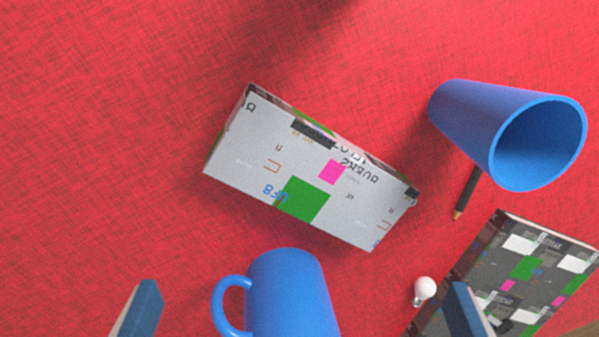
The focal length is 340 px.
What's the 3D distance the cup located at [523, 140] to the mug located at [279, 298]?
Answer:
Approximately 23.1 cm
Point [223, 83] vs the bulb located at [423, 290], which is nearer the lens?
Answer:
Point [223, 83]
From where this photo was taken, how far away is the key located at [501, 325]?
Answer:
Approximately 41.8 cm
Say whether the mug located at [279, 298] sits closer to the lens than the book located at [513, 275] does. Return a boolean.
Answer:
True
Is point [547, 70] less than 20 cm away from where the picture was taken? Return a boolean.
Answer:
False
